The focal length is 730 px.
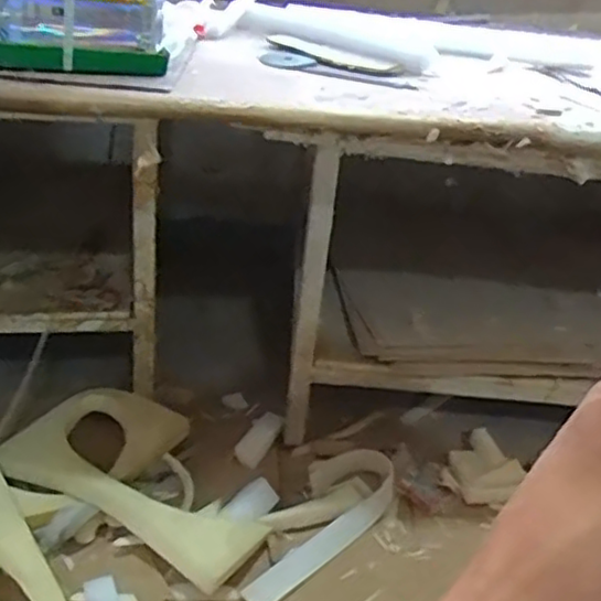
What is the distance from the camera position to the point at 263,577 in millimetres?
1323

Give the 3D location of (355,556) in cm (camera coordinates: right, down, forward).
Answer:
(10.4, 47.9, 139.3)

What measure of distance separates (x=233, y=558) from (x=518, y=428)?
87.3cm

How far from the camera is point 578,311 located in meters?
1.758

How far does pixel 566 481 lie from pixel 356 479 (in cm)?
120.8

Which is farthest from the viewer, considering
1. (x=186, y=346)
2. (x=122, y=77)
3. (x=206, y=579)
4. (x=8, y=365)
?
(x=186, y=346)

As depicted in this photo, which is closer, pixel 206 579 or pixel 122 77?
pixel 122 77

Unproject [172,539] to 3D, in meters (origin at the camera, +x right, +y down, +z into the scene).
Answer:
(-0.229, 0.427, 1.329)

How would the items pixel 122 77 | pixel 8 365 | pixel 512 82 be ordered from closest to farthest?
pixel 122 77, pixel 512 82, pixel 8 365

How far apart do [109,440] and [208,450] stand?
209 mm

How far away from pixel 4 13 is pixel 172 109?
272mm

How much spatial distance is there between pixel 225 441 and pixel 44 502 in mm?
422

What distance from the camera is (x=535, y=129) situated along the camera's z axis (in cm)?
104.9

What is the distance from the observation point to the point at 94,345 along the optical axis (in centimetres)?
183.3

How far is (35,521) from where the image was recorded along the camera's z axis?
1309 millimetres

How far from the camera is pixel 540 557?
1.216ft

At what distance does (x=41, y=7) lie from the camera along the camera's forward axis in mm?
990

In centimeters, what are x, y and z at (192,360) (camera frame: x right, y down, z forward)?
(-33.8, 18.5, 230.0)

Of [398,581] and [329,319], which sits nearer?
[398,581]

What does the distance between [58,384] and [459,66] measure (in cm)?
118.0

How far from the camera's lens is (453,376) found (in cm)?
150.6

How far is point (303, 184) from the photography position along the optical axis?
2453mm

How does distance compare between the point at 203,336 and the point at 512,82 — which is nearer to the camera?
the point at 512,82
